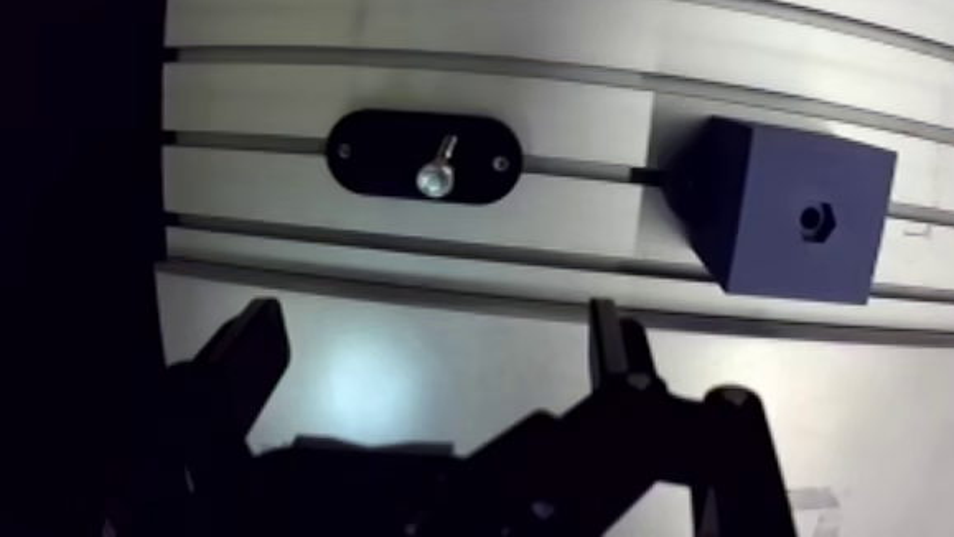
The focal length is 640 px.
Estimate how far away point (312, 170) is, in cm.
32.8
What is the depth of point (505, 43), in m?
0.311
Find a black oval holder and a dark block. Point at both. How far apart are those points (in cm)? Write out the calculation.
Black oval holder: pixel (383, 142), depth ≈ 31.3 cm
Dark block: pixel (778, 191), depth ≈ 25.9 cm
Gap across the image ≈ 18.6 cm
Depth gap = 31.3 − 25.9 = 5.4 cm
Distance = √(gap across the image² + depth gap²) = √(18.6² + 5.4²) = 19.4 cm
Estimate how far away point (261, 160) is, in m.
0.327
